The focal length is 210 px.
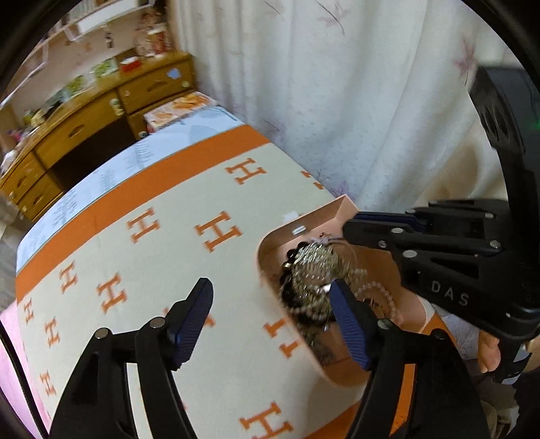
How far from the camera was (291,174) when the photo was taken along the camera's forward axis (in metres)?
0.31

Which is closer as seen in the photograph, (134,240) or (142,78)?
(134,240)

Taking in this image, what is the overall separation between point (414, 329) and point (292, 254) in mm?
168

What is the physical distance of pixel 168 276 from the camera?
0.736ft

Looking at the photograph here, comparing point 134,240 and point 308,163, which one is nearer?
point 134,240

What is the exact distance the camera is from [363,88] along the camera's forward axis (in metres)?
0.25

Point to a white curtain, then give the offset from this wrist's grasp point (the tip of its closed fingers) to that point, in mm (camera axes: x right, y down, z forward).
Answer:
(337, 101), offset (116, -250, 157)

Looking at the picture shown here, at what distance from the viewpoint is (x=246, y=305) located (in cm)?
21.3

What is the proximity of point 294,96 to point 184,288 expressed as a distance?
1.151 ft

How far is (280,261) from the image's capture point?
23.3 centimetres

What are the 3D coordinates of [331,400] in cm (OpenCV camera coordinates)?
(6.7, 18.3, 15.8)

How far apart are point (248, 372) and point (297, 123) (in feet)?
1.32

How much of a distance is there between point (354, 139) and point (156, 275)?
0.40 metres

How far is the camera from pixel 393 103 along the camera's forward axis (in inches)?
8.88

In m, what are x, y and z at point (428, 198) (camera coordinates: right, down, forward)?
(0.188, -0.037, 0.189)

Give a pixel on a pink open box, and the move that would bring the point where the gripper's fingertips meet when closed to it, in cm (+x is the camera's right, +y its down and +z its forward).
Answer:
(270,239), offset (0.2, -2.4, 8.0)

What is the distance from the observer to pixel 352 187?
445mm

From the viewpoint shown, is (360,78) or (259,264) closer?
(259,264)

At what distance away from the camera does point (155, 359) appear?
0.05 metres
